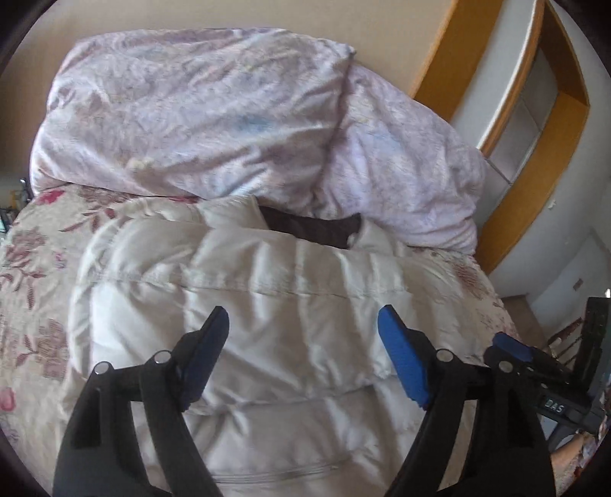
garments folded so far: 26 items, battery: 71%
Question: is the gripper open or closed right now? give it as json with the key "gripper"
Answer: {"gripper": "open"}

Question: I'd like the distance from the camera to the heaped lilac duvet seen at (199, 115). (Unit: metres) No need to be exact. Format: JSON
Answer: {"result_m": 0.30}

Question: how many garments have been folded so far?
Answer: 26 items have been folded so far.

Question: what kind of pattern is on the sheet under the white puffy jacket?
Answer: pink and reddish flowers with leaves

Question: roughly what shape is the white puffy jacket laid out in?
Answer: roughly rectangular

